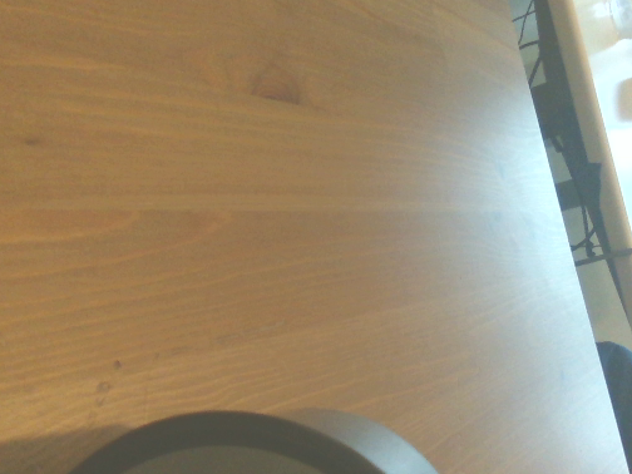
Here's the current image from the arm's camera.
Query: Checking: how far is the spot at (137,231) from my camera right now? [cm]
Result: ~22.9 cm
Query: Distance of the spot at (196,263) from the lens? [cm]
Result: ~24.7 cm
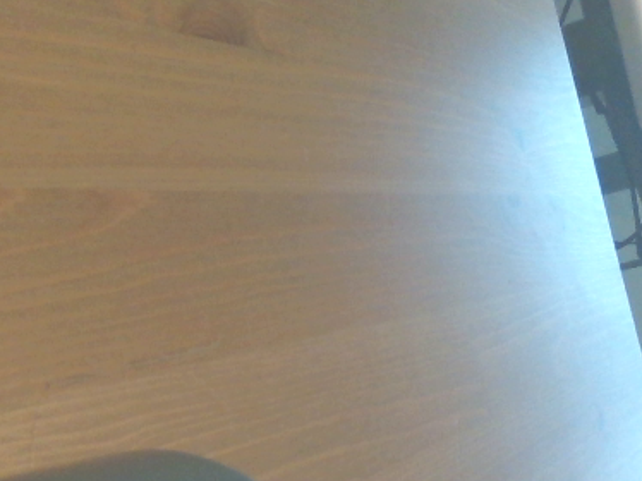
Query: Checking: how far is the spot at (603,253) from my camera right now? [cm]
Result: ~60.6 cm
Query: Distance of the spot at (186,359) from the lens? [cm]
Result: ~26.5 cm
